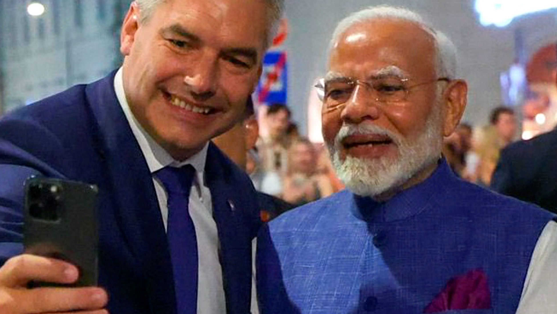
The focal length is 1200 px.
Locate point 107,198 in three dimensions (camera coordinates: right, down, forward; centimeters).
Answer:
(-36, 9, 251)

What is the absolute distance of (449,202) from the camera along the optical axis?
309 centimetres

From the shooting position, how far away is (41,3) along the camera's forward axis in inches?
1906

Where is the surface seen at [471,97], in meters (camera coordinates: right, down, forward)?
(2.88, -0.88, 18.00)

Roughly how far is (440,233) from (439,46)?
1.60 ft

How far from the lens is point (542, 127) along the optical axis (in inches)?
473

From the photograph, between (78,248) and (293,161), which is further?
(293,161)

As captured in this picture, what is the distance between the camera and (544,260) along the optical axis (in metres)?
2.87

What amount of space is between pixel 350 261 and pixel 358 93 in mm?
434

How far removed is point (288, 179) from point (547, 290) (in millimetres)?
6045

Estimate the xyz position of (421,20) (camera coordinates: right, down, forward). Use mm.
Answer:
(370, -352, 3108)

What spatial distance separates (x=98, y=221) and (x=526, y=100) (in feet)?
51.9

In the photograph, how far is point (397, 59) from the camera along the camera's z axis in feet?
9.96

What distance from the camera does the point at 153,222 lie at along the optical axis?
2521 mm

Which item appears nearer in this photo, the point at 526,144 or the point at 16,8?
the point at 526,144

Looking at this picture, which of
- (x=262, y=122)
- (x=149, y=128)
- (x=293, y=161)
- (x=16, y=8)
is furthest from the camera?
(x=16, y=8)

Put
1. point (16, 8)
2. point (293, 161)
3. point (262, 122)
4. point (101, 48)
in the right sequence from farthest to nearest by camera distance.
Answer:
1. point (16, 8)
2. point (101, 48)
3. point (262, 122)
4. point (293, 161)

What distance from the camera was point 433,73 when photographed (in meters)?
3.09

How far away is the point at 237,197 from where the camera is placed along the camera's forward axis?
9.66 feet

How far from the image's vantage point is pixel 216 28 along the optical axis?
251cm

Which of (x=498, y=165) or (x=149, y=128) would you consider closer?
(x=149, y=128)

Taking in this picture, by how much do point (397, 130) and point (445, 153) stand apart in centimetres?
590

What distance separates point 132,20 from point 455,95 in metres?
0.93
